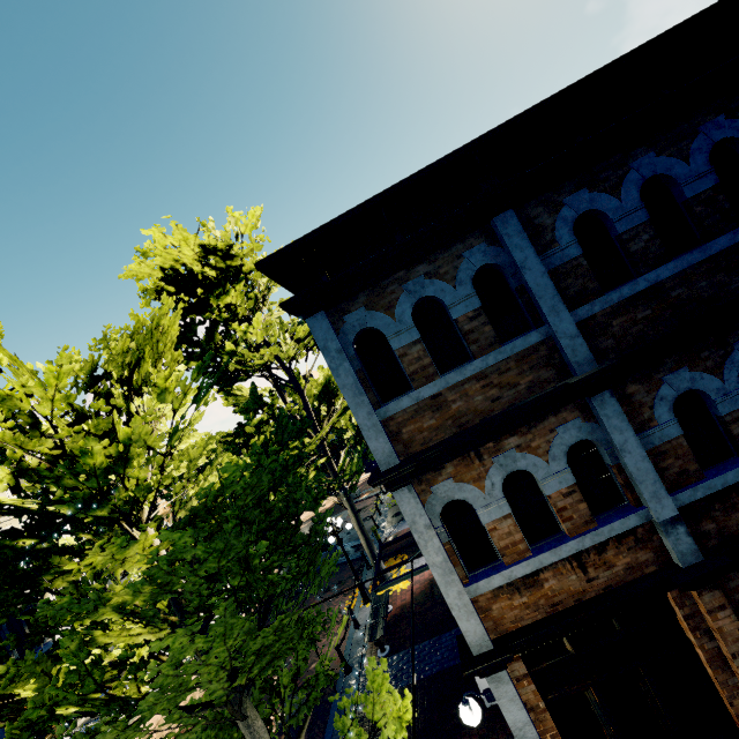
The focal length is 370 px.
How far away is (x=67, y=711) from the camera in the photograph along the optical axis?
3.82 m

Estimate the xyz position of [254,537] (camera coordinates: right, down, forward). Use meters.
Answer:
(-1.64, 2.40, 5.27)

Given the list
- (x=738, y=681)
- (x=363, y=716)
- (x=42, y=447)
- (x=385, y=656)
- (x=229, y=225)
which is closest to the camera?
(x=42, y=447)

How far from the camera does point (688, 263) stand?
4.95 m

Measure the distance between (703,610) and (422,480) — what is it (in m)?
4.00

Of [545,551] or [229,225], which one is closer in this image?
[545,551]

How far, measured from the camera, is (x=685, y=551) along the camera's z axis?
191 inches

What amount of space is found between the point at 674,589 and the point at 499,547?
7.70 feet

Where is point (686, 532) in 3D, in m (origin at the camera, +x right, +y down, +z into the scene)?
(4.17, 2.15, 4.86)

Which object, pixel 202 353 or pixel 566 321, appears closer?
pixel 566 321

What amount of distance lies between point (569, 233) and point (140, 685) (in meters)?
8.04

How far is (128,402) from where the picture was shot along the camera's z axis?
17.9 ft

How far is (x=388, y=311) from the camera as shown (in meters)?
5.46

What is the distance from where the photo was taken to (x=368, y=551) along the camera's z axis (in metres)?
15.2

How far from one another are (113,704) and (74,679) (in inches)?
20.4

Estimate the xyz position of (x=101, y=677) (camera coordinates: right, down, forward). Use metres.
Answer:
(-3.10, 3.56, 4.27)

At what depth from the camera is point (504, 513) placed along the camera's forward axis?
525 cm

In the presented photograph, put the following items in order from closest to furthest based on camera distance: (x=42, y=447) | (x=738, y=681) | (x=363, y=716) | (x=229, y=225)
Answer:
(x=42, y=447)
(x=738, y=681)
(x=363, y=716)
(x=229, y=225)

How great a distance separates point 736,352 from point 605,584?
3597mm

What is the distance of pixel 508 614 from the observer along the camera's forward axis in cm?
525

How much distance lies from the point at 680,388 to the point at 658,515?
1.72 meters

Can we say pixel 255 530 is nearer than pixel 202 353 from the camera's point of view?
Yes

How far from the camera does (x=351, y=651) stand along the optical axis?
12.2m
